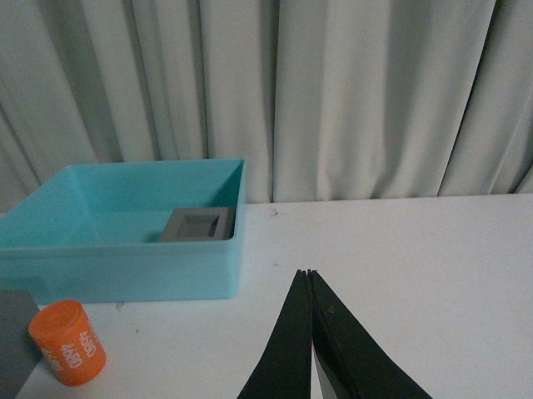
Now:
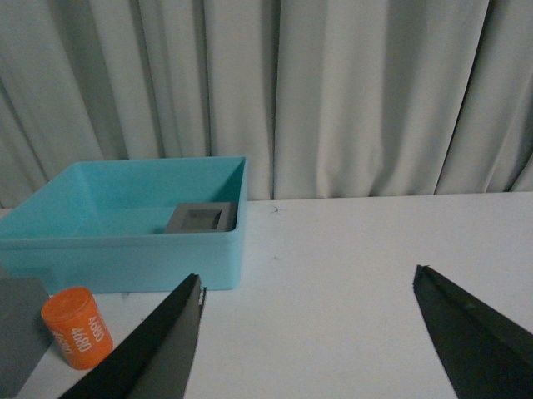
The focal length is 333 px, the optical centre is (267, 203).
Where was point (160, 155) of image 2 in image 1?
[156, 157]
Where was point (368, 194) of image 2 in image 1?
[370, 196]
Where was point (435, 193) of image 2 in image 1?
[438, 195]
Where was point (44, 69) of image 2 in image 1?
[34, 69]
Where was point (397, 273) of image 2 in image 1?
[401, 280]
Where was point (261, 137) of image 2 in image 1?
[260, 139]
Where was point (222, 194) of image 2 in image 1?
[220, 198]
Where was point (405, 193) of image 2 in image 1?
[408, 195]
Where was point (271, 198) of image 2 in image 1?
[271, 200]
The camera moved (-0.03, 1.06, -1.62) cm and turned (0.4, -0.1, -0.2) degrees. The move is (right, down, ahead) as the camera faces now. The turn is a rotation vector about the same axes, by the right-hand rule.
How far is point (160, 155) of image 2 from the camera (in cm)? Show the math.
In image 1: (156, 157)
Lens distortion: small
Without the rotation = (156, 157) rotated by (-0.4, 0.1, 0.2) degrees = (157, 159)
Shift in y = 159 - 155 = 4 px, too small to triangulate
Depth by eye ≈ 60.6 cm
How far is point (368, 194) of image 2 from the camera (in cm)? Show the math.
In image 1: (370, 196)
Lens distortion: small
Without the rotation = (370, 196) rotated by (-0.4, 0.1, 0.2) degrees = (371, 199)
Shift in y = 199 - 194 = 5 px, too small to triangulate
Depth by eye ≈ 66.1 cm
